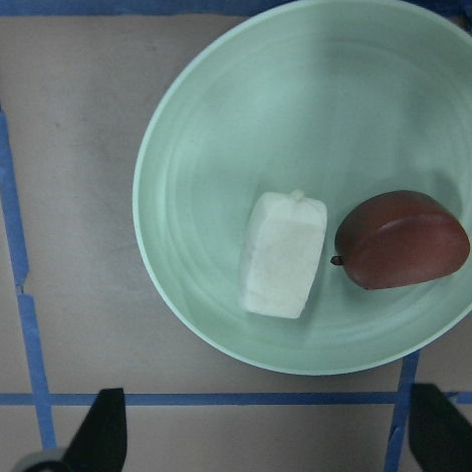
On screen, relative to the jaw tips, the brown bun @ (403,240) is higher.
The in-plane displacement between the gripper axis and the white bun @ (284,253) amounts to 14 mm right and 40 mm up.
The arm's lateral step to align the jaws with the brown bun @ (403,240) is 73 mm right.
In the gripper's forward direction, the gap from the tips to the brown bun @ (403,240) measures 73 mm.
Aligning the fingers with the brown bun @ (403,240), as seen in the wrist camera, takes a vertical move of 46 mm up.
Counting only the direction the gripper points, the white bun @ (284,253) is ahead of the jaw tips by 67 mm.
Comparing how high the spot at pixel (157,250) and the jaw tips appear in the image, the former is higher.
